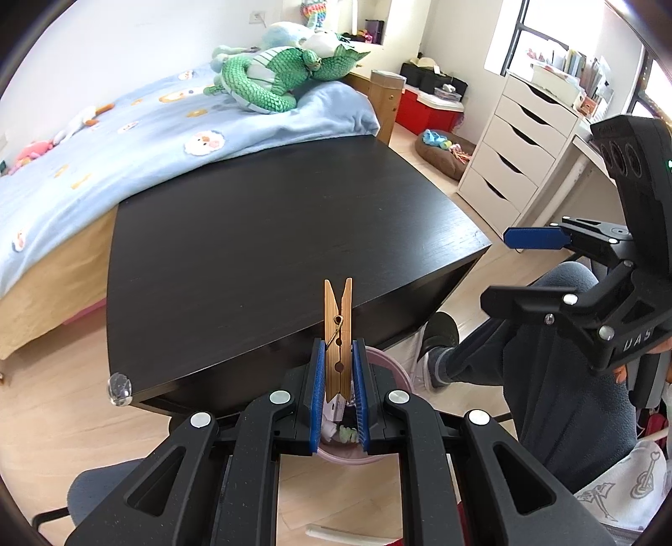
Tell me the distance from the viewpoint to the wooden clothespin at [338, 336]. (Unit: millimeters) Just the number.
119
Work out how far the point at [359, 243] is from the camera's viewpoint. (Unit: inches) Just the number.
13.6
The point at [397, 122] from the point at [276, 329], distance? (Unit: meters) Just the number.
1.818
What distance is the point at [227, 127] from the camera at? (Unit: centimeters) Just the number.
42.8
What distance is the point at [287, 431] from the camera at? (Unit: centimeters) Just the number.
6.9
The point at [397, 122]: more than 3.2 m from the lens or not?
Nope
